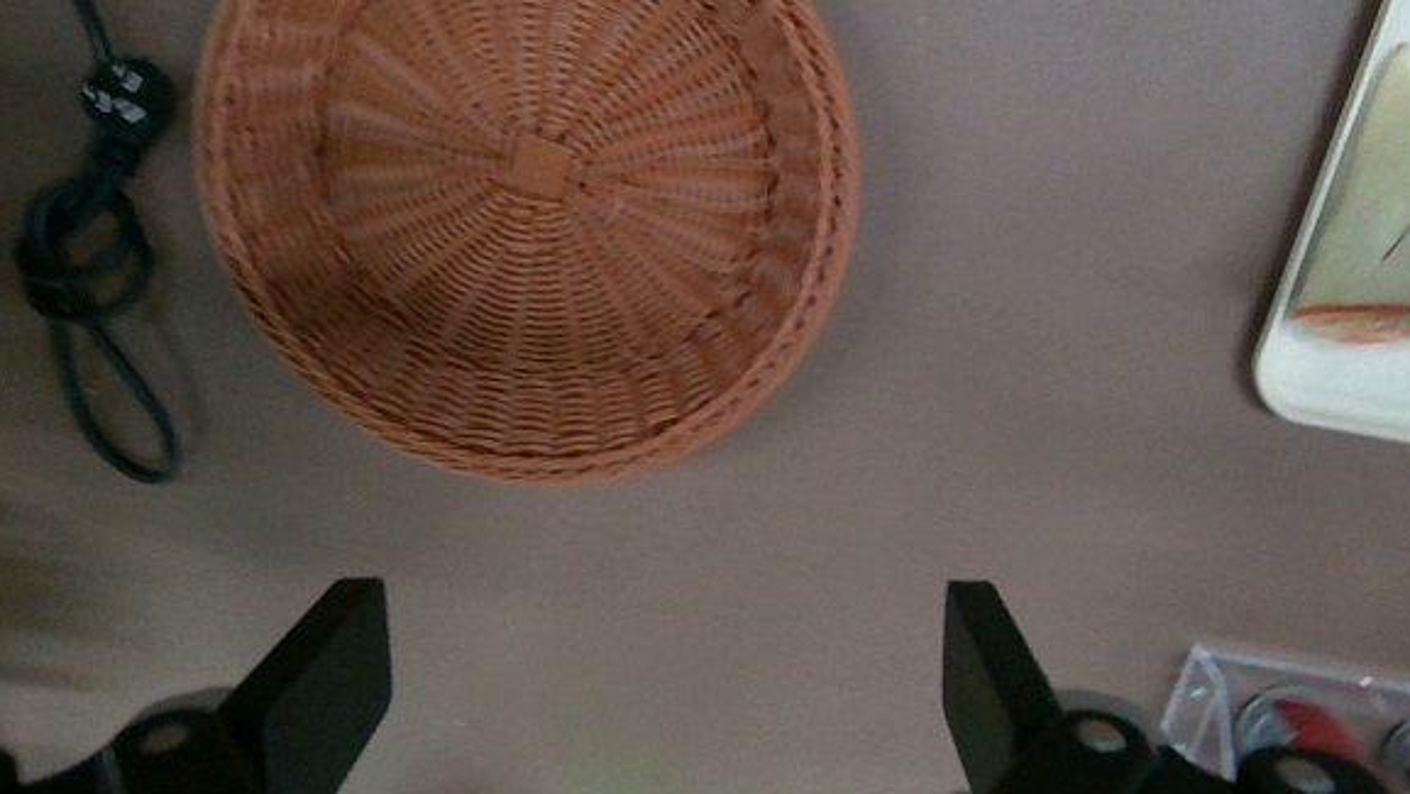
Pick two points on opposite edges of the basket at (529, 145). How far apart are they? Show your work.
Actual span ≈ 29.2 cm
Opposite edges: (199, 151), (856, 151)
Span in the image = 856 - 199 = 657 px
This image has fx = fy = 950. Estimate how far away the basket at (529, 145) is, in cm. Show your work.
Distance = focal length * actual span / span in the image = 950 * 29.2 / 657 = 42.2 cm
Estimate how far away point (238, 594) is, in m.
0.547
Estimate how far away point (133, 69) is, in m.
0.442
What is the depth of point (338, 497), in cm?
52.8
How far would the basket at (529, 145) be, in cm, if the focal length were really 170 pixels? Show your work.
Distance = focal length * actual span / span in the image = 170 * 29.2 / 657 = 7.6 cm
